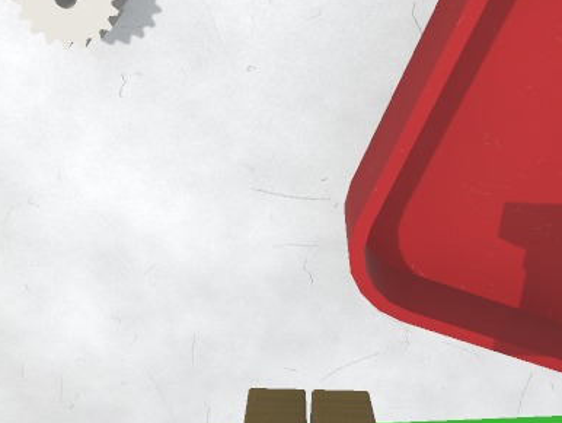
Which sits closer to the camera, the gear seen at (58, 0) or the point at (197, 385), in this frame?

gear seen at (58, 0)

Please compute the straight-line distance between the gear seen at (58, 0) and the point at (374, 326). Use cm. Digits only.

16.0

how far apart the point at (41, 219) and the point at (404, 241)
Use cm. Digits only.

12.7

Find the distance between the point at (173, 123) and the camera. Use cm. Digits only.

24.9

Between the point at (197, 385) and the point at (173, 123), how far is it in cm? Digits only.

11.4

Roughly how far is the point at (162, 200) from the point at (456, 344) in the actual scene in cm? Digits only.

12.4

